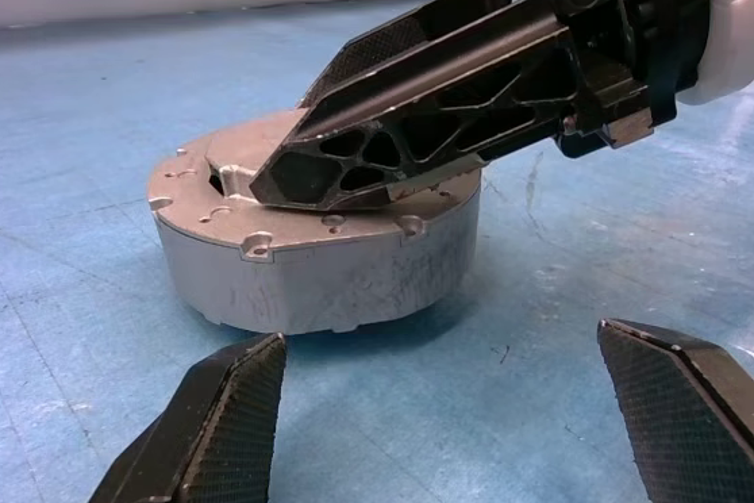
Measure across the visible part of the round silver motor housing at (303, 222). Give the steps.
Real size ≈ 8.0 cm
Edge pixels: (153, 212), (475, 234)
Size in the image = √((475 - 153)² + (234 - 212)²) = 323 px
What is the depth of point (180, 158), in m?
0.154
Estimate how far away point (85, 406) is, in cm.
11.9
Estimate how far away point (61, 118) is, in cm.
26.8
